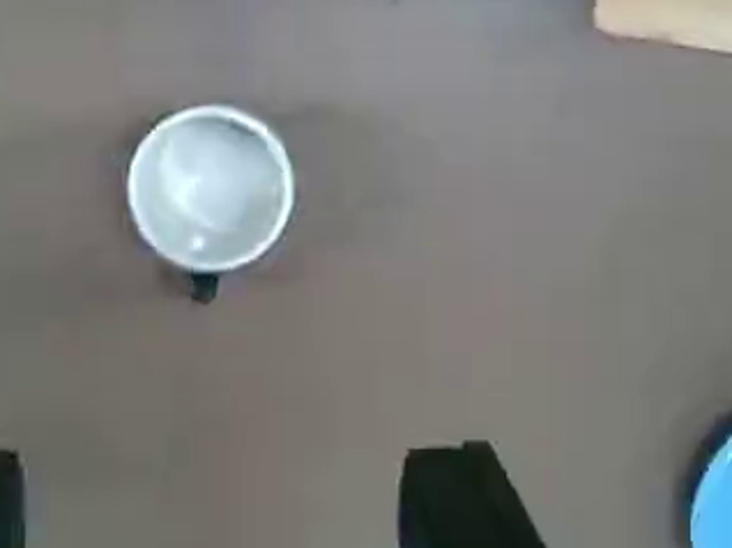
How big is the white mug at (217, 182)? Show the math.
Physical size: about 10.0 cm
Edges: (149, 243), (275, 132)
Size in pixels = sqrt((275 - 149)^2 + (243 - 132)^2) = 168 px
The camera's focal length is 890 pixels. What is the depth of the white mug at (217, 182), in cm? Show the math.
Distance from the camera = focal length * physical size / size in pixels = 890 * 10.0 / 168 = 53.0 cm
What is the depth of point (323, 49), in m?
0.59
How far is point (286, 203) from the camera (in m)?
0.52
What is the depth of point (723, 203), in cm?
59.9
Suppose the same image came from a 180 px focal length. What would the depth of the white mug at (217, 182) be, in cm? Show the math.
Distance from the camera = focal length * physical size / size in pixels = 180 * 10.0 / 168 = 10.7 cm
